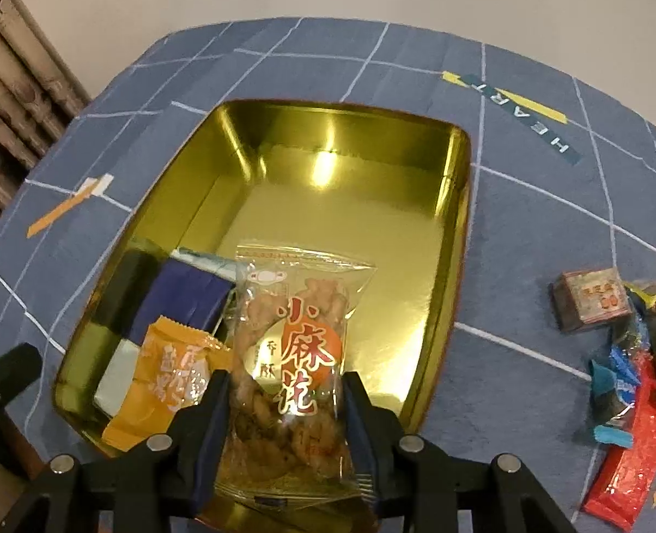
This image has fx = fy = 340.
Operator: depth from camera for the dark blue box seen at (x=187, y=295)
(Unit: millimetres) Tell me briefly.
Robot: The camera is 181 mm from the dark blue box seen at (x=187, y=295).
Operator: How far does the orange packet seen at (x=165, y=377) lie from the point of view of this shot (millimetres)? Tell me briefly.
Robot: Roughly 135 mm.
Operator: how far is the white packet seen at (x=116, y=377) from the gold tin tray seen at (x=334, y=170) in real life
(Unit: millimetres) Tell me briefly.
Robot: Estimated: 200 mm.
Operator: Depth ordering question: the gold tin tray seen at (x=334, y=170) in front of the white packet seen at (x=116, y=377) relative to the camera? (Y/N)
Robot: N
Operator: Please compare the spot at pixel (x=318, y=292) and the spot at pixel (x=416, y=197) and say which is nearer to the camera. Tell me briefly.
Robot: That would be the spot at pixel (x=318, y=292).
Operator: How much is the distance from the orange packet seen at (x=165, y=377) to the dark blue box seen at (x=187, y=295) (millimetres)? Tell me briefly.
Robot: Close to 58 mm.
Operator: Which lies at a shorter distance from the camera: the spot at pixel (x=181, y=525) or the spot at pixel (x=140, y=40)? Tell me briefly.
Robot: The spot at pixel (x=181, y=525) is closest.
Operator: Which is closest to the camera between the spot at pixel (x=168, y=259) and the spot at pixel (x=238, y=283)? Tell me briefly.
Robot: The spot at pixel (x=238, y=283), by the look of it.
